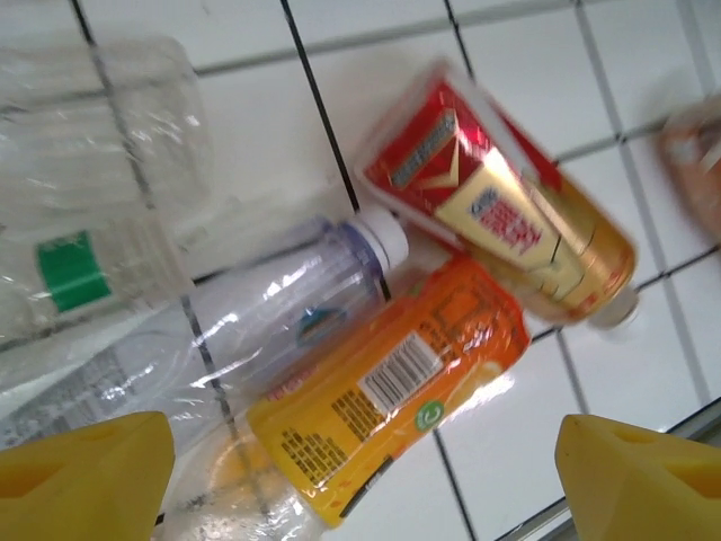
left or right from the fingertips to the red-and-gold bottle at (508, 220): right
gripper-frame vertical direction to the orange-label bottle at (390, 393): down
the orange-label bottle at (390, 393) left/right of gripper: right
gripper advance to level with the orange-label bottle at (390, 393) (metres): 0.07
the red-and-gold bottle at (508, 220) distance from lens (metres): 0.20
